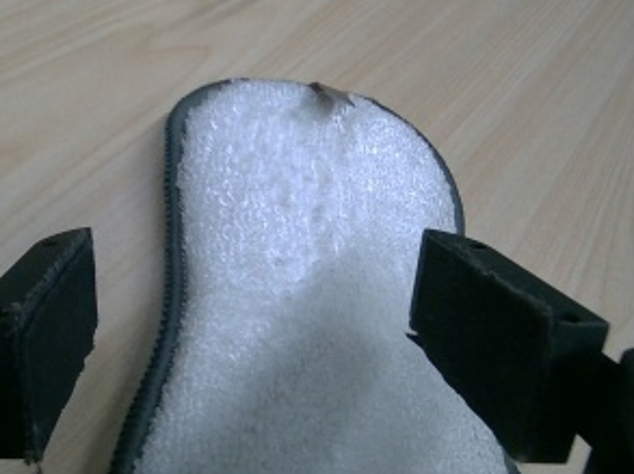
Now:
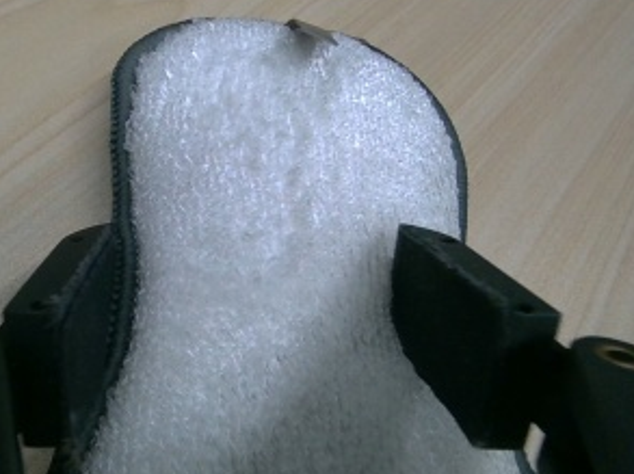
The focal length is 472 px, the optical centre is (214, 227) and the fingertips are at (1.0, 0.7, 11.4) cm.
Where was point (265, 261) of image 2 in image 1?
[294, 283]
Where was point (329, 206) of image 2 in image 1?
[348, 239]
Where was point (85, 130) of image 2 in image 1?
[131, 158]
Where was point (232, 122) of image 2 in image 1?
[266, 167]
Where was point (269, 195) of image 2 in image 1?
[297, 229]
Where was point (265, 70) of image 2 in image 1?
[293, 124]
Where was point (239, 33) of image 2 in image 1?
[270, 93]
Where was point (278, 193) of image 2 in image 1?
[304, 227]
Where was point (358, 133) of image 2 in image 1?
[371, 178]
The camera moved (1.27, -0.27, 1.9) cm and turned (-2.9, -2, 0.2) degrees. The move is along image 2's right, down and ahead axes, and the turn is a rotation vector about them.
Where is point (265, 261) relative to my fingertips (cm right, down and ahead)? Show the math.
Same point in image 1: (294, 283)
Lens distortion: small
Corrected for the turn = (294, 283) rotated by (2.9, 2, -0.2) degrees = (311, 259)
Shift in x = 311 − 265 = 46 px
Pixels from centre = 311 − 214 = 97 px
Depth = (focal length × move right − pixels from centre × move ahead) ÷ shift = (472 × 1.27 − 97 × 1.9) ÷ 46 = (599.44 − 184.3) ÷ 46 = 415.14 ÷ 46 = 9.0 cm
Right of the camera = (x − centre x) × depth ÷ focal length = (265 − 214) × 9.0 ÷ 472 = 1.0 cm
Down from the camera = (y − centre y) × depth ÷ focal length = (261 − 227) × 9.0 ÷ 472 = 0.6 cm
Offset = (right, down, depth) − fingertips = (1.0, 0.6, 9.0) − (1.0, 0.7, 11.4) = (0.0, -0.1, -2.4) cm
Between the fingers? yes
